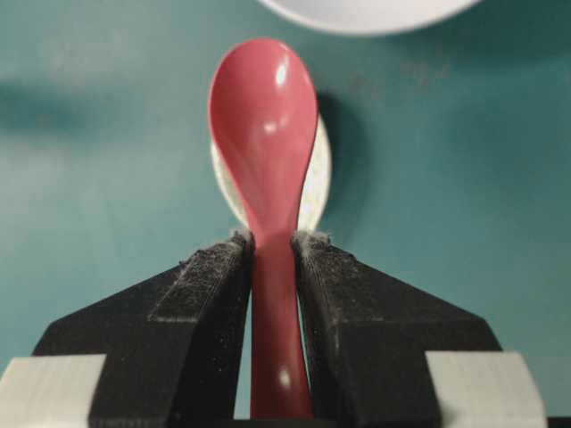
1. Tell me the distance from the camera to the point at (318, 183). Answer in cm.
29.7
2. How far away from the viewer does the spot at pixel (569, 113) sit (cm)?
27.6
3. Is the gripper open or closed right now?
It is closed around the handle of the red spoon.
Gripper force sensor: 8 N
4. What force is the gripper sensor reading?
8 N
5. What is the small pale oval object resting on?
It is resting on the teal surface.
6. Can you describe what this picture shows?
A robot gripper holds a shiny red spoon above a teal surface, with a small pale oval object beneath it and part of a white round object at the top edge.
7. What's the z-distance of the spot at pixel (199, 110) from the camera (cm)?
33.4
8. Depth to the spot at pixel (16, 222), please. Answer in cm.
38.2
